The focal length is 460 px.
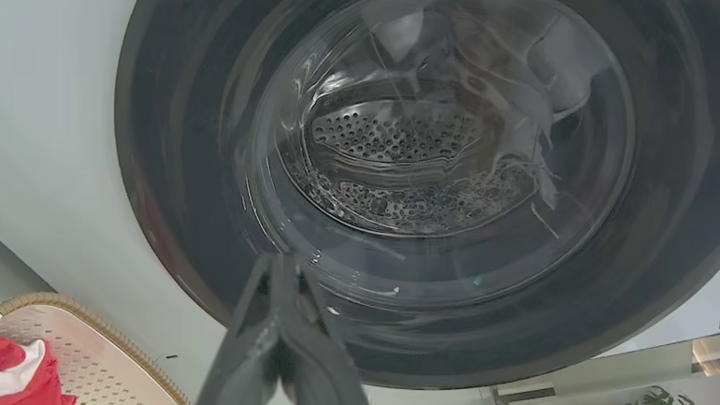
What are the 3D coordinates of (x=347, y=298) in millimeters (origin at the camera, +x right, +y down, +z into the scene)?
(-12, 100, 471)

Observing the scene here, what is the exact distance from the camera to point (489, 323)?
477 mm

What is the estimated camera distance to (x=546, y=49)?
0.35 metres

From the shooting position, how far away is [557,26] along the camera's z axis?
1.111 ft

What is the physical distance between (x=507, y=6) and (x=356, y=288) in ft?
0.90

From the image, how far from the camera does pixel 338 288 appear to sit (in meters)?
0.47

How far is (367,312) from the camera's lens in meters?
0.47

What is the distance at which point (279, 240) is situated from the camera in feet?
1.40

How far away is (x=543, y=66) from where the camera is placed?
0.37 meters

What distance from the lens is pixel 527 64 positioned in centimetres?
36.9

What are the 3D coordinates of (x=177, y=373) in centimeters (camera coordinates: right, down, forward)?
(-23.0, 21.8, 53.6)

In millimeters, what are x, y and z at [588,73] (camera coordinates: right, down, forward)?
(157, -89, 358)

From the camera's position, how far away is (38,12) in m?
0.32
